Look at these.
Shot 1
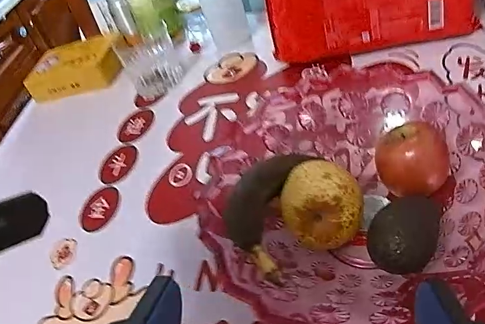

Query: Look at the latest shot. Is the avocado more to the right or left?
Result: right
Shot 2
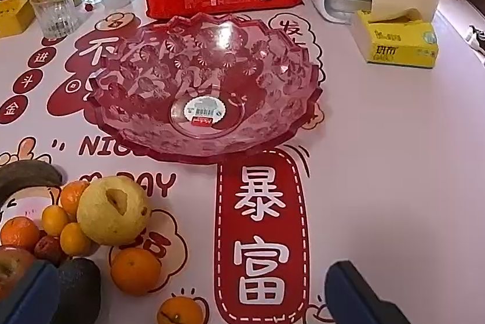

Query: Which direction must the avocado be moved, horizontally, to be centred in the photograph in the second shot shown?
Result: right
